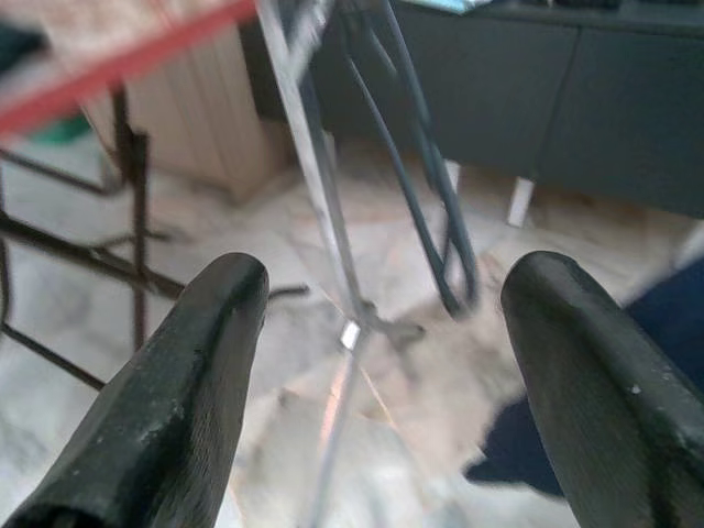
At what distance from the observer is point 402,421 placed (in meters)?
0.822

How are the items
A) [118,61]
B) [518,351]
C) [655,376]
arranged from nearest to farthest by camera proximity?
[655,376], [518,351], [118,61]

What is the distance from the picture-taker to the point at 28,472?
76.4 centimetres

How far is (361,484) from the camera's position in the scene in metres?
0.744

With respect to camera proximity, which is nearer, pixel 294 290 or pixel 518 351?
pixel 518 351

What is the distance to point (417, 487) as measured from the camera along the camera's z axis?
73.9cm

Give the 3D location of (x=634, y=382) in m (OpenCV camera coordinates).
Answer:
(0.040, 0.017, 0.062)

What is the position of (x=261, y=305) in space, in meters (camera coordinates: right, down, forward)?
(-0.021, 0.010, 0.103)

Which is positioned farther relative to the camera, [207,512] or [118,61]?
[118,61]

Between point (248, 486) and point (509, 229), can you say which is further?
point (509, 229)

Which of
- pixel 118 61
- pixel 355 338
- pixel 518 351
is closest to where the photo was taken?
pixel 518 351

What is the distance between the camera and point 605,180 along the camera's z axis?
886 mm

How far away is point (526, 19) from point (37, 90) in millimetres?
812

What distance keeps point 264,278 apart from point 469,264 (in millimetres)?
86

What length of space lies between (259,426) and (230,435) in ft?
2.616

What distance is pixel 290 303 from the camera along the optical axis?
1020 mm

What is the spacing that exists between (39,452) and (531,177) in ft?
3.549

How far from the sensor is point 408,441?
79.5cm

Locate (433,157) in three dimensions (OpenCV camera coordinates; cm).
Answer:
(3.7, -4.9, 20.6)

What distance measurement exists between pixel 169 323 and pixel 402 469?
0.776 meters

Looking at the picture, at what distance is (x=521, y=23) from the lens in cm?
80.4

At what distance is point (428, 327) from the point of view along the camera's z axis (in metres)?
0.973

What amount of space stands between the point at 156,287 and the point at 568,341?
2.298 feet
